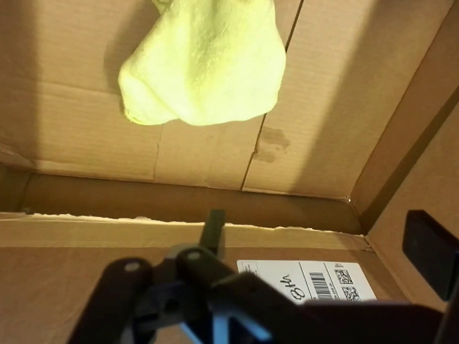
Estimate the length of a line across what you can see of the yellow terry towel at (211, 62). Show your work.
True size ≈ 15.1 cm
Opposite edges: (124, 62), (285, 62)
Apparent size = 285 - 124 = 161 px
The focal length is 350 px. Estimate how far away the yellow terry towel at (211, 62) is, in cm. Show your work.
Distance = focal length * true size / apparent size = 350 * 15.1 / 161 = 32.8 cm
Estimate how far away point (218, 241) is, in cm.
13.0
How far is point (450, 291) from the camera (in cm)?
12.8
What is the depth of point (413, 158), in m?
0.430
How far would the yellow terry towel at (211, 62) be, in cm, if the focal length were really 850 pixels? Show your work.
Distance = focal length * true size / apparent size = 850 * 15.1 / 161 = 79.7 cm
